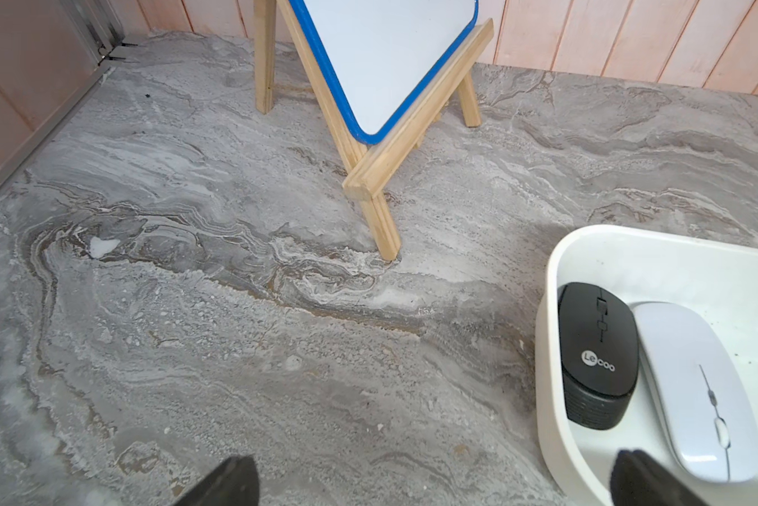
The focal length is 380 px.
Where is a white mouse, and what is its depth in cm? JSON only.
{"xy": [701, 397], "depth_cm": 23.2}
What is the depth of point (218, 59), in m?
0.43
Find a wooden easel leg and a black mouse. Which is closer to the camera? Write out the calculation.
Wooden easel leg: at (263, 29), depth ≈ 30.8 cm
Black mouse: at (596, 322), depth ≈ 25.0 cm
Depths: 25.0 < 30.8
Closer to the camera: black mouse
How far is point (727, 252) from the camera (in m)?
0.25
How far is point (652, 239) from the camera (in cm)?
25.2
